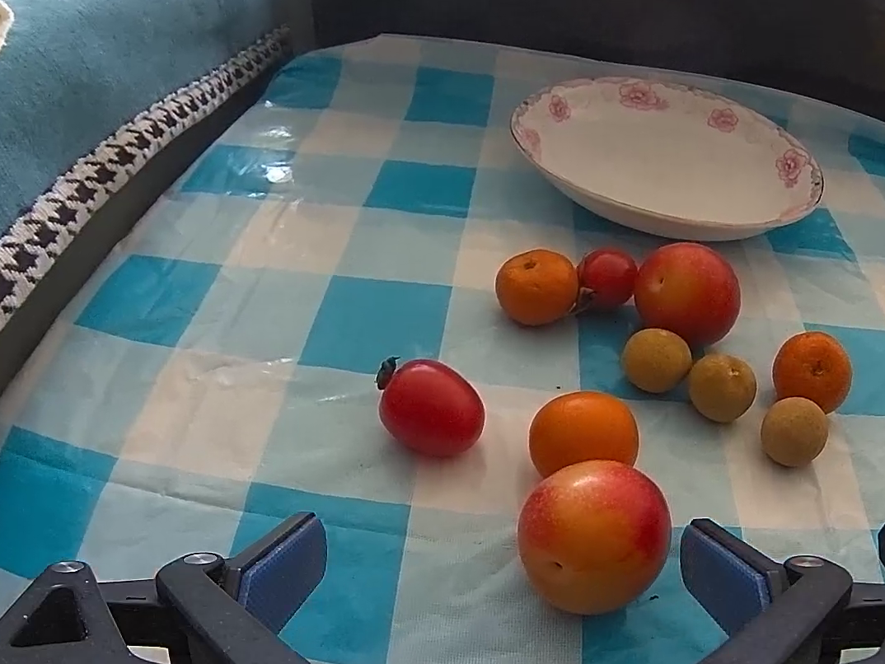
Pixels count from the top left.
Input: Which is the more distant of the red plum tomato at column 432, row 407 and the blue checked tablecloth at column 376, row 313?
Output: the blue checked tablecloth
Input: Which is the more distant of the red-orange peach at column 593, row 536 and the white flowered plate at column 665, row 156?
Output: the white flowered plate
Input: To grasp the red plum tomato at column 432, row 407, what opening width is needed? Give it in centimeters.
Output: 3.6 centimeters
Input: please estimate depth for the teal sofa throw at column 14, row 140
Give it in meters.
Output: 0.179 meters
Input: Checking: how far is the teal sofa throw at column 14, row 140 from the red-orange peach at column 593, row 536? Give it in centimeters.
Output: 26.8 centimeters
